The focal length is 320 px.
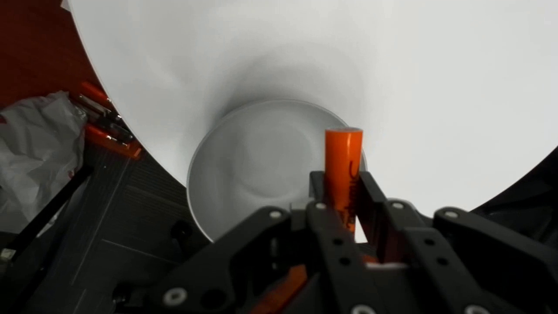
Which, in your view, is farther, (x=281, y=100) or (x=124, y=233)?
(x=124, y=233)

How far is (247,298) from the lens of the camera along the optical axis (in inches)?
4.06

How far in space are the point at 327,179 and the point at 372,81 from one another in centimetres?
21.7

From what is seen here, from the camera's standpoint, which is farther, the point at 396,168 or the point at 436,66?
the point at 396,168

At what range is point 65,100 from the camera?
91.9 centimetres

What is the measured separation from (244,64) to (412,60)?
0.584 feet

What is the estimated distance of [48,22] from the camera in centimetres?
88.4

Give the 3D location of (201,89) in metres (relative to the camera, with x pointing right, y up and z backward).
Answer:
(-0.080, 0.069, -0.319)

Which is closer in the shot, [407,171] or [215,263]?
[215,263]

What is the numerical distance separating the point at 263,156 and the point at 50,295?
138.9cm

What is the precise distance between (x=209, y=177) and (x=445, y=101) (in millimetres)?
277

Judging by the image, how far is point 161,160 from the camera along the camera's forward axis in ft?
1.102

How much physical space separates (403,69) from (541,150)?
0.240 m

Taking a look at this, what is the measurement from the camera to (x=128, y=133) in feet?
3.415

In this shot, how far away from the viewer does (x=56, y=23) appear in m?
0.890

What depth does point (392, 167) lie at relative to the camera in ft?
1.292

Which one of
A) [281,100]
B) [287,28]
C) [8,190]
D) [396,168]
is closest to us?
[281,100]

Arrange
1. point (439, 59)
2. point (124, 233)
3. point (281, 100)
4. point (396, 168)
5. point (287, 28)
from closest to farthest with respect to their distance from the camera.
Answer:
point (281, 100) < point (287, 28) < point (439, 59) < point (396, 168) < point (124, 233)

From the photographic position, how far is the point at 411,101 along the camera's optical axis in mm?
360

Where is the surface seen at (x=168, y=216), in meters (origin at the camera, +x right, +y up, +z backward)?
(-0.431, -0.222, -1.217)

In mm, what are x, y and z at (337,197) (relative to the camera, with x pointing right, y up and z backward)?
(27, -20, -159)

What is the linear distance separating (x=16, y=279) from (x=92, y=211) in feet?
1.371

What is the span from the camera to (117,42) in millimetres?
288
